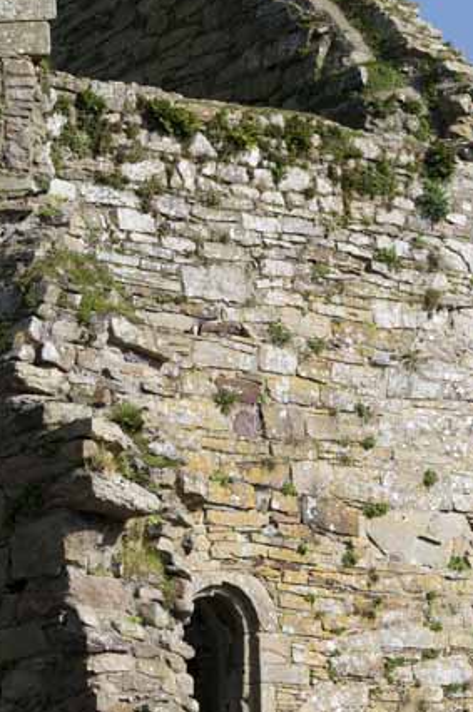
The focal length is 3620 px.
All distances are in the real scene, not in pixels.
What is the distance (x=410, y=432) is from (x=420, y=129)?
1.98 meters

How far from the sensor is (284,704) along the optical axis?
19.6 metres

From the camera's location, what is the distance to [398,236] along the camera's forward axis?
68.8 feet

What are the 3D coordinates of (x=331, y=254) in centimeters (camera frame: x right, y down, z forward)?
(54, -58, 2062)

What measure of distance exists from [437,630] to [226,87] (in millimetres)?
3933

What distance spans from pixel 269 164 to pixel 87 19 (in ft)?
11.0

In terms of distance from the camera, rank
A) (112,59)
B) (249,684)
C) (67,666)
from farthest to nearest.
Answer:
(112,59) → (249,684) → (67,666)

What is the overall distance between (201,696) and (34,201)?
115 inches

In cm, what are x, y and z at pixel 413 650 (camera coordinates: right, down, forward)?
(99, 165, 2024)

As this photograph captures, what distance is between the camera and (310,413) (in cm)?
2025

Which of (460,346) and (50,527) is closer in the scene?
(50,527)

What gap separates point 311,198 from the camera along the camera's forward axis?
20650mm

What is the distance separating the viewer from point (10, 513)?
668 inches

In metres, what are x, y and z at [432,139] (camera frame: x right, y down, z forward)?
(1.16, -1.28, 21.47)

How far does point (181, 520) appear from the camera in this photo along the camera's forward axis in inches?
676

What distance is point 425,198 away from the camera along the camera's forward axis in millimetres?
21211

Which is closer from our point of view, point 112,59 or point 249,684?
point 249,684

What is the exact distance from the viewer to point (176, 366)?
19736 mm

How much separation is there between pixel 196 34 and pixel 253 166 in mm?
2358

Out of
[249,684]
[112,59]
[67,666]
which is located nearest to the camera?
[67,666]

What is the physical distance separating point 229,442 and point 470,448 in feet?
5.51

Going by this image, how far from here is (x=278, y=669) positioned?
19651mm
